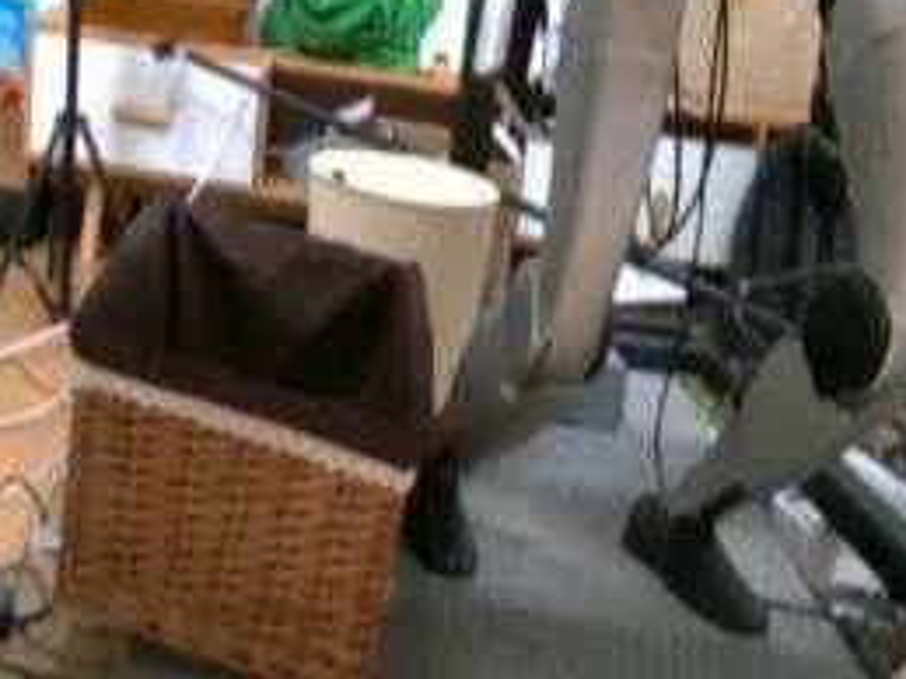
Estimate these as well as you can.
<question>Actual length of the wicker basket @ [229, 540], please.</question>
<answer>291 mm</answer>
<question>How far from the camera would you say the wicker basket @ [229, 540] is?</question>
<answer>1001 mm</answer>
